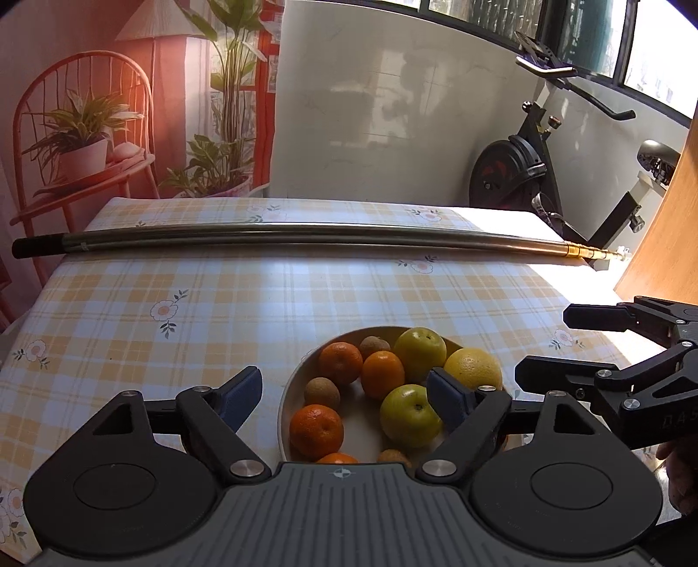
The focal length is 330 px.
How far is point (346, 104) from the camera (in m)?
1.265
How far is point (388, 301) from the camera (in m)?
0.369
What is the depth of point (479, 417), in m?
0.080
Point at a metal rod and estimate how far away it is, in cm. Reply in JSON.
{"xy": [236, 233], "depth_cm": 39.7}
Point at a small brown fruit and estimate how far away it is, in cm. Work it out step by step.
Position in the image: (321, 391)
Edges: (304, 389), (340, 395)
Apparent size = √((340 − 304)² + (395 − 389)²) = 36 px
Physical size ≈ 2.7 cm
Distance from the camera = focal length × physical size ÷ apparent size = 330 × 2.7 ÷ 36 = 24.8 cm
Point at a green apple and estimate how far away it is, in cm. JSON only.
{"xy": [410, 422], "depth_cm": 20.8}
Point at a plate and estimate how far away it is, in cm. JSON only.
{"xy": [364, 438], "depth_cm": 23.9}
